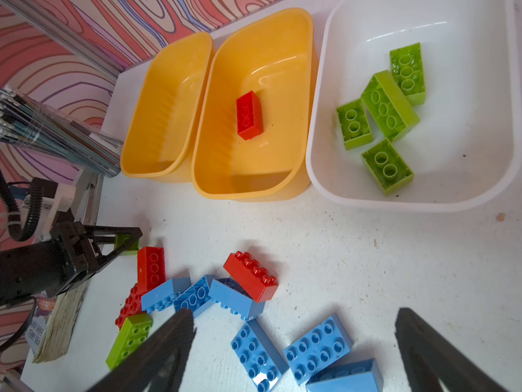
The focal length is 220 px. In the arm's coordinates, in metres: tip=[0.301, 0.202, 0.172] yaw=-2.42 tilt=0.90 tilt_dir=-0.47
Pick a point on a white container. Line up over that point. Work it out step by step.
White container: at (462, 153)
Where the gripper would land: (355, 295)
Offset right in the image ≈ 0.120 m
Offset up in the image ≈ 0.126 m
Image right, in the arm's axes = (cos(yaw), sin(yaw)) = (cos(-2.42), sin(-2.42)) = (-0.751, -0.661)
Image up, in the arm's axes = (-sin(yaw), cos(yaw)) = (0.661, -0.751)
Move = offset right × image right + offset up × image up = 0.120 × (-0.751, -0.661) + 0.126 × (0.661, -0.751) = (-0.007, -0.174) m
Target = tip + move = (0.301, 0.202) + (-0.007, -0.174) = (0.294, 0.028) m
Length of the move = √((-0.007)² + (-0.174)²) = 0.174 m
Lined up already (within 0.02 m)? 0.174 ≥ 0.02, so no
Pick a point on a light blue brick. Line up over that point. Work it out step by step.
Light blue brick: at (266, 366)
Where the gripper would land: (355, 295)
Offset right in the image ≈ -0.094 m
Offset up in the image ≈ -0.065 m
Image right, in the arm's axes = (cos(yaw), sin(yaw)) = (cos(-2.42), sin(-2.42)) = (-0.751, -0.661)
Image up, in the arm's axes = (-sin(yaw), cos(yaw)) = (0.661, -0.751)
Move = offset right × image right + offset up × image up = -0.094 × (-0.751, -0.661) + (-0.065) × (0.661, -0.751) = (0.028, 0.111) m
Target = tip + move = (0.301, 0.202) + (0.028, 0.111) = (0.329, 0.313) m
Length of the move = √(0.028² + 0.111²) = 0.114 m
Lined up already (within 0.02 m)? 0.114 ≥ 0.02, so no
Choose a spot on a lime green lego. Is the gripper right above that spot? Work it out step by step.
Lime green lego: at (388, 105)
Where the gripper would land: (355, 295)
Offset right in the image ≈ 0.060 m
Offset up in the image ≈ 0.175 m
Image right, in the arm's axes = (cos(yaw), sin(yaw)) = (cos(-2.42), sin(-2.42)) = (-0.751, -0.661)
Image up, in the arm's axes = (-sin(yaw), cos(yaw)) = (0.661, -0.751)
Move = offset right × image right + offset up × image up = 0.060 × (-0.751, -0.661) + 0.175 × (0.661, -0.751) = (0.071, -0.171) m
Target = tip + move = (0.301, 0.202) + (0.071, -0.171) = (0.372, 0.031) m
Length of the move = √(0.071² + (-0.171)²) = 0.185 m
Lined up (within 0.02 m)? 0.185 ≥ 0.02, so no
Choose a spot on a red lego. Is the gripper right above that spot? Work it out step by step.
Red lego: at (259, 283)
Where the gripper would land: (355, 295)
Offset right in the image ≈ -0.098 m
Offset up in the image ≈ 0.011 m
Image right, in the arm's axes = (cos(yaw), sin(yaw)) = (cos(-2.42), sin(-2.42)) = (-0.751, -0.661)
Image up, in the arm's axes = (-sin(yaw), cos(yaw)) = (0.661, -0.751)
Move = offset right × image right + offset up × image up = -0.098 × (-0.751, -0.661) + 0.011 × (0.661, -0.751) = (0.081, 0.057) m
Target = tip + move = (0.301, 0.202) + (0.081, 0.057) = (0.382, 0.259) m
Length of the move = √(0.081² + 0.057²) = 0.099 m
Lined up (within 0.02 m)? 0.099 ≥ 0.02, so no
